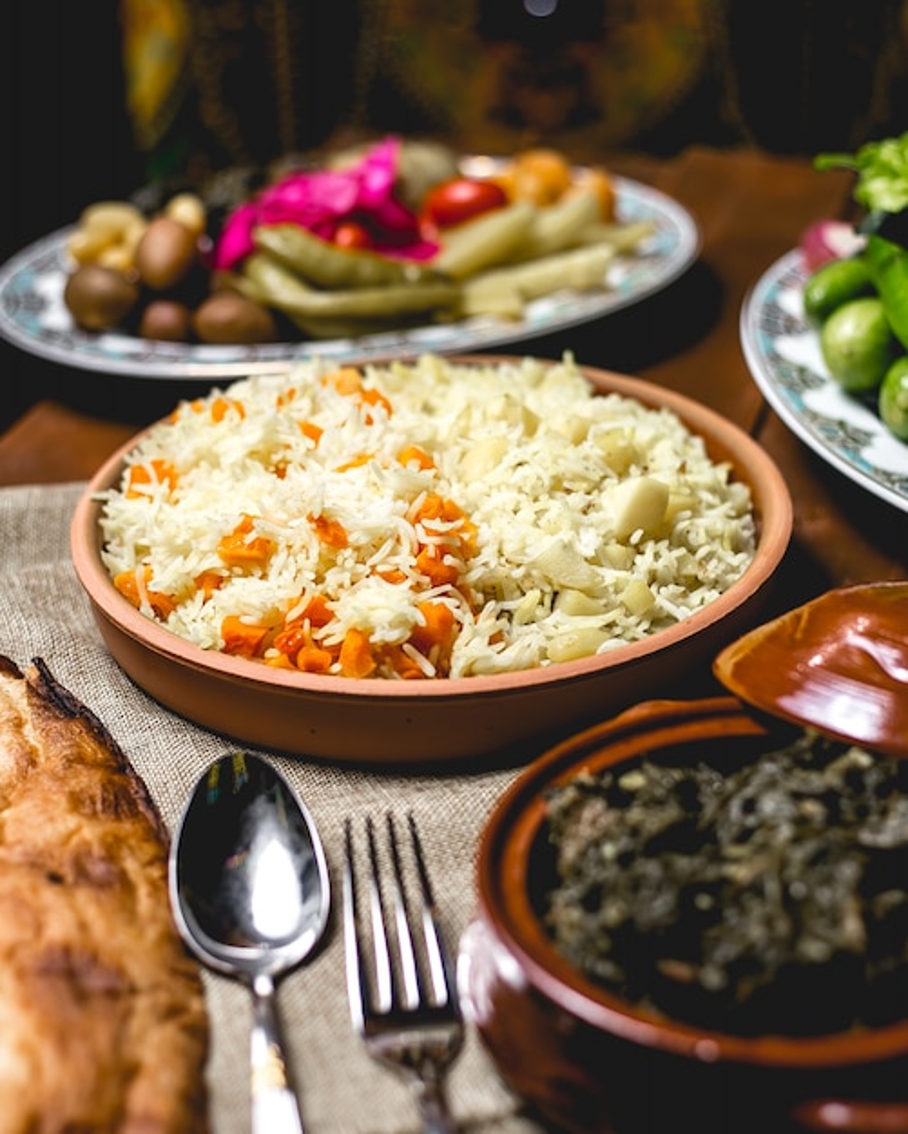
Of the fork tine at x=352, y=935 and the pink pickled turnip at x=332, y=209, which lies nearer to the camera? The fork tine.
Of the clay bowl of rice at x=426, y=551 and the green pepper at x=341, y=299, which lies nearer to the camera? The clay bowl of rice.
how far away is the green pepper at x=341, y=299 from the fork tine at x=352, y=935 36.6 cm.
